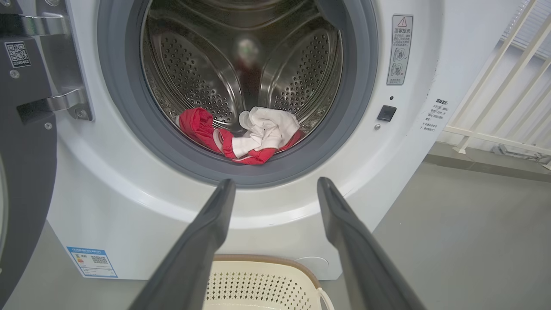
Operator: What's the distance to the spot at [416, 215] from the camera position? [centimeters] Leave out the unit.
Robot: 82.1
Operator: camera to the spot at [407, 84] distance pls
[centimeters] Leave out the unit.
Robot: 27.6
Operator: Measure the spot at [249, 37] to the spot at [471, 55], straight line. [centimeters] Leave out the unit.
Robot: 42.0
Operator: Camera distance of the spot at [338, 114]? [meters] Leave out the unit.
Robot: 0.305
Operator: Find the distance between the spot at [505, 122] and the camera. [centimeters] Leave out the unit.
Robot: 121.1
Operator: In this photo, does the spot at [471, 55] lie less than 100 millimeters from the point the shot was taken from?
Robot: nope
